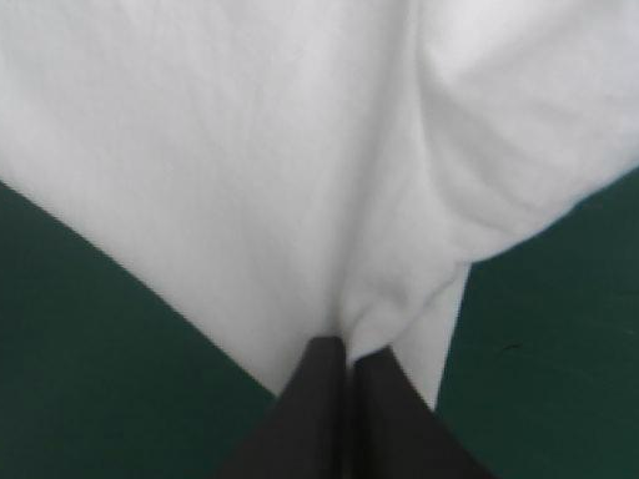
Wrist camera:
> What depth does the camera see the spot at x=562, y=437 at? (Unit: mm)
Around 150mm.
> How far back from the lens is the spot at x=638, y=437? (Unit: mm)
I'd say 143mm.
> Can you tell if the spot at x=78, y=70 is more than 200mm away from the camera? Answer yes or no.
no
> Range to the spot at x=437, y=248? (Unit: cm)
The camera is 12.6cm from the spot at x=437, y=248.
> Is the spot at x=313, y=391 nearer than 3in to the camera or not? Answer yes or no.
no
